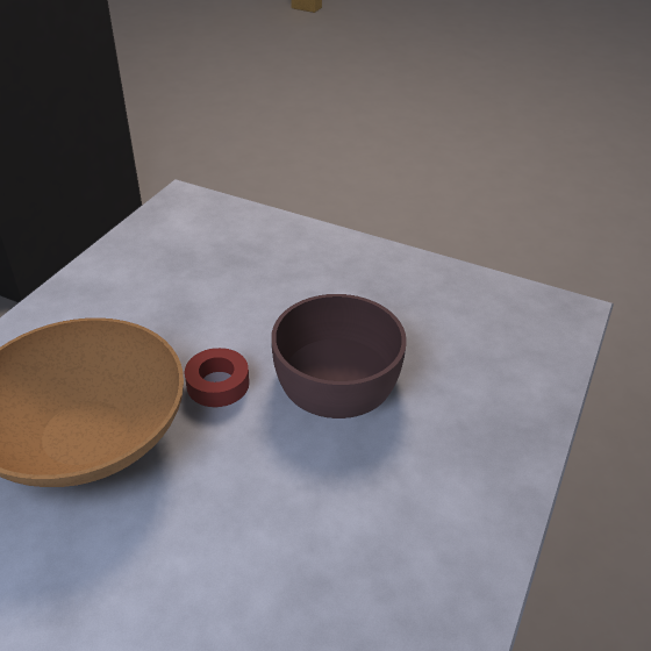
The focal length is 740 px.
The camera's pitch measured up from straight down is 49°.
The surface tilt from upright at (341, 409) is 13°.
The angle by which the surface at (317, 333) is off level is 75°.
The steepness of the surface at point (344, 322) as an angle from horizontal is 80°.
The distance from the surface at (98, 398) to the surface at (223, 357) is 12 centimeters.
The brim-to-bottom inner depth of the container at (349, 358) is 5 centimeters.
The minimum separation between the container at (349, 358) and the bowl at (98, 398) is 8 centimeters.
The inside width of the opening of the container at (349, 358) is 11 centimeters.
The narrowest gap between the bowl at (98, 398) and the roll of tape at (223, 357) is 2 centimeters.
